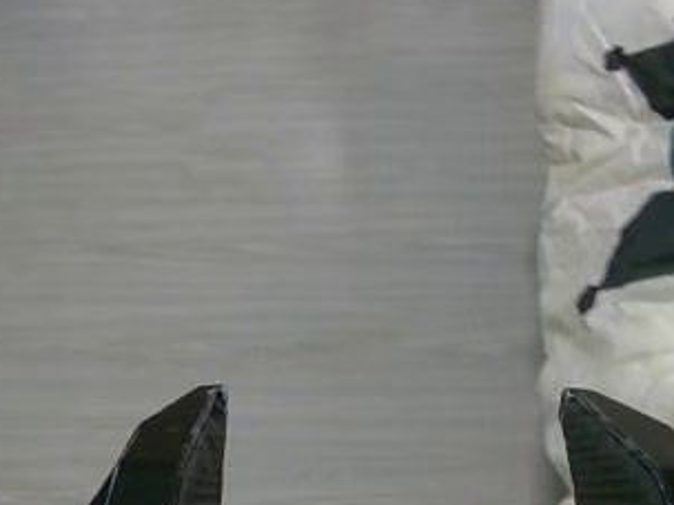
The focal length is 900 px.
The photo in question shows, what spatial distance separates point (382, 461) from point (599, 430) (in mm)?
768

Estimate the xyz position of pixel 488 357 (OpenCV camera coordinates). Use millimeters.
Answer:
(152, 110, 925)

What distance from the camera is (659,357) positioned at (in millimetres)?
433

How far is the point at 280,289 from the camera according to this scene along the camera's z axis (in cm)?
97.9

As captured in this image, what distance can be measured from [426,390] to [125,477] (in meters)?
0.832

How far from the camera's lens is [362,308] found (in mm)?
966

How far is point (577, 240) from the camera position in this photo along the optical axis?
1.727ft

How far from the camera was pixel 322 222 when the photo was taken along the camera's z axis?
1047 millimetres

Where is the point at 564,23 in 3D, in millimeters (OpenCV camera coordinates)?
(143, -143, 595)

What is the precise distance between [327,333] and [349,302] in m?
0.048

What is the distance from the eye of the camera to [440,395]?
89.8 cm

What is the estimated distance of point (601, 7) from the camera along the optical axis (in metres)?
0.563

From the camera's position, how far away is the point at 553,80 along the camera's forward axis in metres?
0.603

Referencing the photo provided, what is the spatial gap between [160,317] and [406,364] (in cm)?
26.2

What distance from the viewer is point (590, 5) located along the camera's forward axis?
0.572 m

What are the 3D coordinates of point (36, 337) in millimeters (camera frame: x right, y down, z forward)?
(-315, 92, 948)
